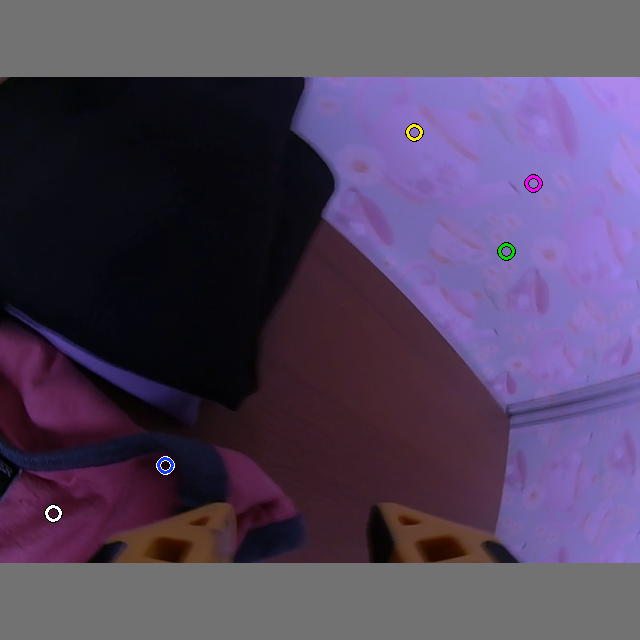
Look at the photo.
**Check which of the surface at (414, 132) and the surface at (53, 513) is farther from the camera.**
The surface at (414, 132)

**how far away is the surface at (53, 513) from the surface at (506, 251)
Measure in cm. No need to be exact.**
37 cm

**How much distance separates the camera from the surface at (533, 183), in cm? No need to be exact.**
20 cm

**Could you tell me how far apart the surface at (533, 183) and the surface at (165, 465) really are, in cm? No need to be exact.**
30 cm

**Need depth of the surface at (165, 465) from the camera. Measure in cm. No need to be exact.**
10 cm

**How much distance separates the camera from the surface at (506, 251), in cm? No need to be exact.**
27 cm

